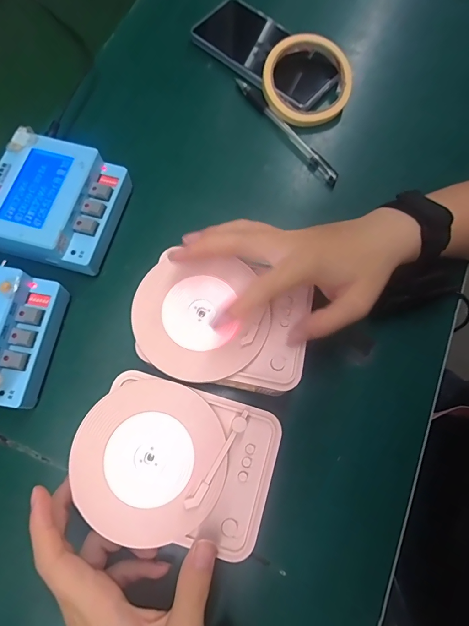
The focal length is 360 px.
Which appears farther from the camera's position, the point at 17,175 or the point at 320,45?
the point at 320,45

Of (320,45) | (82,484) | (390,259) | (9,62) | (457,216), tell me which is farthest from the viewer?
(9,62)

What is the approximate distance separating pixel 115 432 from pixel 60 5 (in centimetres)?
57.9

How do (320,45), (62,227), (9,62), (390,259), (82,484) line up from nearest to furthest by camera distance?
(82,484), (390,259), (62,227), (320,45), (9,62)

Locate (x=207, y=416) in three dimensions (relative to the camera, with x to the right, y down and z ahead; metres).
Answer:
(-0.019, 0.072, 0.249)

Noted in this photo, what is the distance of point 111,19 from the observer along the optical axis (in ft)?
1.674

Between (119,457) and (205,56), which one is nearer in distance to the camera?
(119,457)

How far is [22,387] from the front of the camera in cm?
26.9

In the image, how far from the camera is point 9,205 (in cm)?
29.4

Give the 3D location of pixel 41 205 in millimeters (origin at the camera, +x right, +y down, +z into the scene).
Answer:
(-160, -89, 296)

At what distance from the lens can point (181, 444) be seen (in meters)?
0.243

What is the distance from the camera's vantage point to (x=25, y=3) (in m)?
0.398

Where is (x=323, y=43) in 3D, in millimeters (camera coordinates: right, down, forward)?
(93, -280, 377)

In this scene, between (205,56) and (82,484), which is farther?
(205,56)

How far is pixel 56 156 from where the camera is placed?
30.7 cm

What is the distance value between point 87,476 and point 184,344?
0.106 m

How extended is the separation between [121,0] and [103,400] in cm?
55.3

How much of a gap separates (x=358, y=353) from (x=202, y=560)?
0.194m

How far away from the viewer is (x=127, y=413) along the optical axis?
24.7cm

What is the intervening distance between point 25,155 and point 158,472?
0.282 m

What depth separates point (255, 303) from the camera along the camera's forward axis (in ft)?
0.763

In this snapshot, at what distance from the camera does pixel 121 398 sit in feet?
0.818

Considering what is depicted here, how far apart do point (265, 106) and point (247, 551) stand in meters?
0.402
